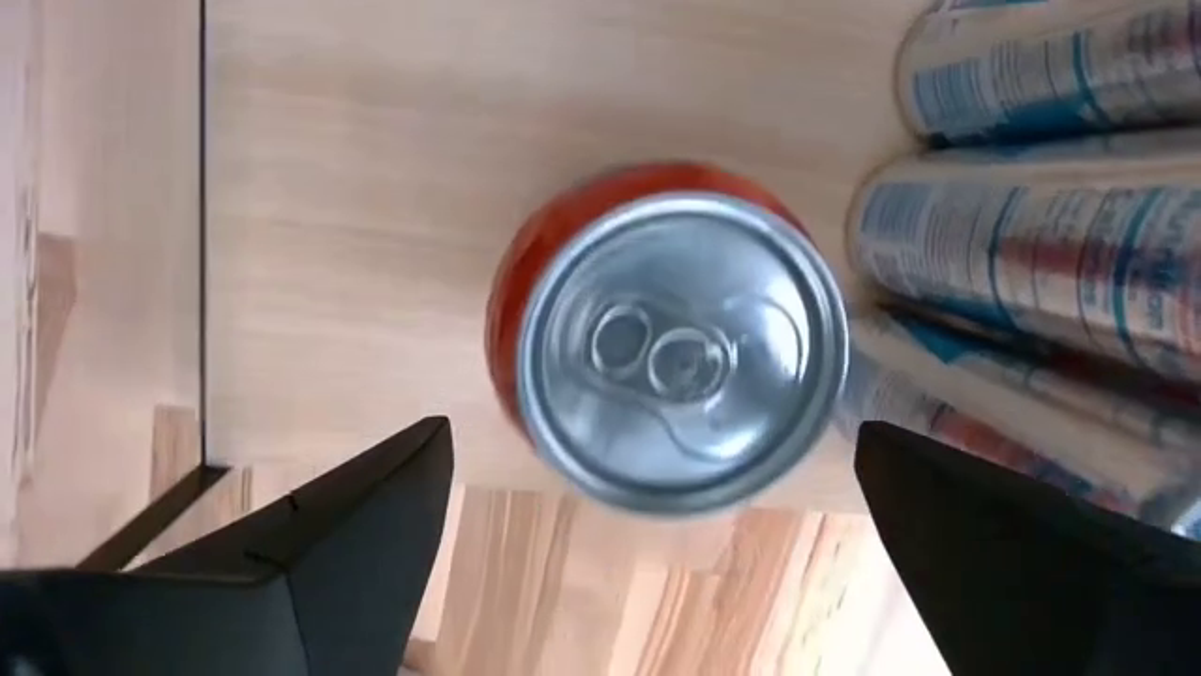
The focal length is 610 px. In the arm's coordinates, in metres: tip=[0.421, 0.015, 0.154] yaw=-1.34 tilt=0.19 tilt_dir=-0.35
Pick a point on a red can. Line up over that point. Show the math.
Red can: pixel (670, 338)
Going straight down, the gripper lands at: (654, 411)
Offset right in the picture ~ 0.003 m
Offset up in the picture ~ 0.015 m
Picture right, in the arm's axes = (cos(yaw), sin(yaw)) = (cos(-1.34), sin(-1.34)) = (0.229, -0.973)
Picture up, in the arm's axes = (-sin(yaw), cos(yaw)) = (0.973, 0.229)
Move = offset right * picture right + offset up * picture up = 0.003 * (0.229, -0.973) + 0.015 * (0.973, 0.229) = (0.015, 0.001) m
Goal = tip + move = (0.421, 0.015) + (0.015, 0.001) = (0.436, 0.016) m
Distance to move = sqrt(0.015**2 + 0.001**2) = 0.015 m
Lined up before moving (within 0.02 m)? 0.015 < 0.02, so yes
